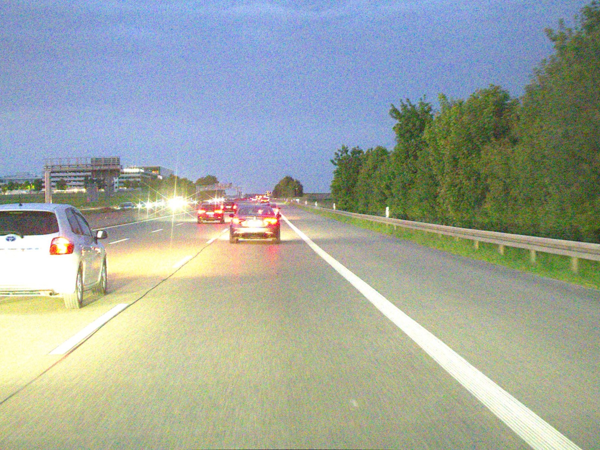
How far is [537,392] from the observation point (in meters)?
10.4

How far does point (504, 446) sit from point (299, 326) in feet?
25.5

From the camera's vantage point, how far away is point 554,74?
4298 cm

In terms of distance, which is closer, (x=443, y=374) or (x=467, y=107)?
(x=443, y=374)

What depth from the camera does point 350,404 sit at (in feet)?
32.5

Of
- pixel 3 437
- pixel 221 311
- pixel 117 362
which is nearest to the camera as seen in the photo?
pixel 3 437

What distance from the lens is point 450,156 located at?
65.6 metres

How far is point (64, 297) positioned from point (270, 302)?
4353 millimetres

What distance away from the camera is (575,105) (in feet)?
124

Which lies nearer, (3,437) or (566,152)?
(3,437)

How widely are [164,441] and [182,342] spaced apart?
231 inches

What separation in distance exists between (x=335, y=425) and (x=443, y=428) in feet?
2.43

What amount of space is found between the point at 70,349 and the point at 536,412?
5621 millimetres

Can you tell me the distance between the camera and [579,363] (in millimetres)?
12280

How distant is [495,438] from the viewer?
838 cm

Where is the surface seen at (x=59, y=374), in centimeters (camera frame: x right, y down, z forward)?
(-214, 132, 1139)

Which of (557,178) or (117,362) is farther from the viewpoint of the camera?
(557,178)

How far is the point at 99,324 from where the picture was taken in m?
16.1

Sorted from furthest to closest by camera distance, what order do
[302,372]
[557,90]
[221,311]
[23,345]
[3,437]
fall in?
[557,90], [221,311], [23,345], [302,372], [3,437]

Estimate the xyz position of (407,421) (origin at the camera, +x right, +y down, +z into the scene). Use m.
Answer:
(0.75, 1.37, 9.04)

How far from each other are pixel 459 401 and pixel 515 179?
130 ft

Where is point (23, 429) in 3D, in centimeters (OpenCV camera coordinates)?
(-186, 137, 865)

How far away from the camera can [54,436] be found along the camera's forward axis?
333 inches
